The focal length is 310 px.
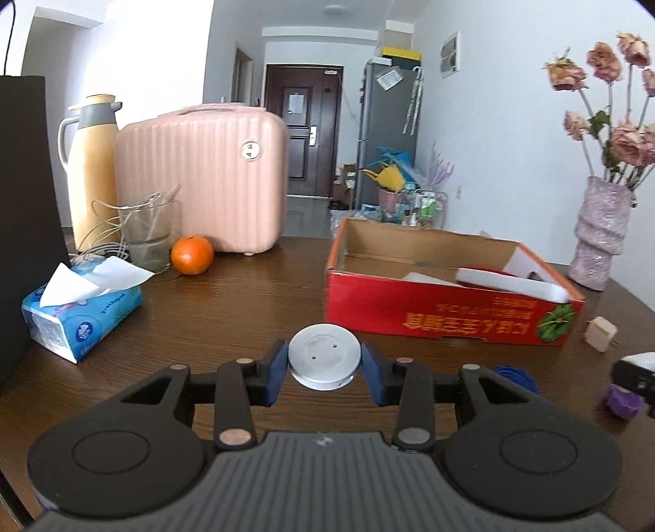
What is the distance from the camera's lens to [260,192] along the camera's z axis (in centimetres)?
44.2

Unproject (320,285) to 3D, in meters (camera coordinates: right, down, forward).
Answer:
(-0.007, 0.017, 0.423)

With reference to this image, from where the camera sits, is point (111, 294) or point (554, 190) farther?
point (554, 190)

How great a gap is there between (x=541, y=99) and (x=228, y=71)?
9.638 ft

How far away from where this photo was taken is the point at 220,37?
2.145 m

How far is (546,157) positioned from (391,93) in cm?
208.6

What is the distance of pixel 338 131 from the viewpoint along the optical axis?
168.35 inches

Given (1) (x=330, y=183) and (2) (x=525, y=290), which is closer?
(2) (x=525, y=290)

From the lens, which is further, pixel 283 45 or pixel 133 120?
pixel 283 45

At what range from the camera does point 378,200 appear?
2902 mm

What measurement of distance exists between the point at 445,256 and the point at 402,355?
27.0 centimetres

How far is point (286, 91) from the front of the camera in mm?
4004

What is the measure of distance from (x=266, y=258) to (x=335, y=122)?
4346 millimetres

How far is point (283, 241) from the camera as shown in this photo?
1.872ft

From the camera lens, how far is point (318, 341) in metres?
0.151

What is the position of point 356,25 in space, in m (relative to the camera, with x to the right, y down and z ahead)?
(0.412, -3.376, 3.156)

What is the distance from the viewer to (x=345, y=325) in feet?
1.071

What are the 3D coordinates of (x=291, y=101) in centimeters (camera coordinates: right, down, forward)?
(-52.4, -258.3, 407.7)

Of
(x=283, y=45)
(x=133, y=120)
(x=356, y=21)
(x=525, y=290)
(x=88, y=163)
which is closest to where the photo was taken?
(x=525, y=290)

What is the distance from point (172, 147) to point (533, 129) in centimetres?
129.3

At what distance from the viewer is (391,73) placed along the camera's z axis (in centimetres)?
243.6

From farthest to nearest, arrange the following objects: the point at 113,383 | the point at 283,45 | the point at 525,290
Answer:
the point at 283,45, the point at 525,290, the point at 113,383

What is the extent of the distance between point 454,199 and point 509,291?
1747 mm
